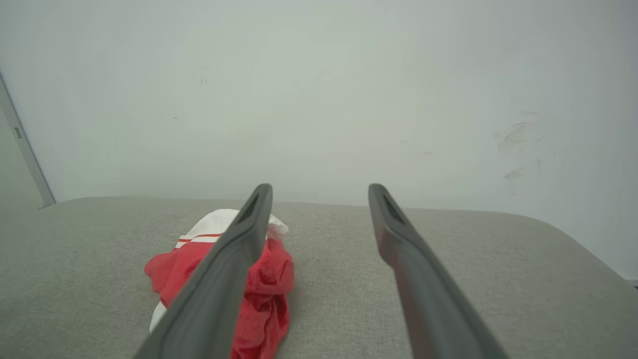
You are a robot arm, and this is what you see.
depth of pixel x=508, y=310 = 0.25 metres
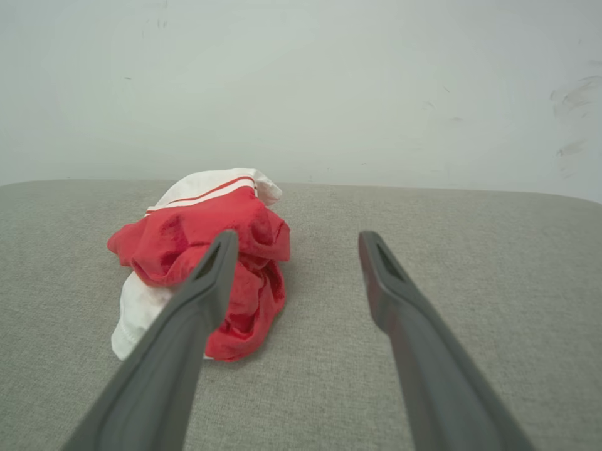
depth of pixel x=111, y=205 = 0.44 metres
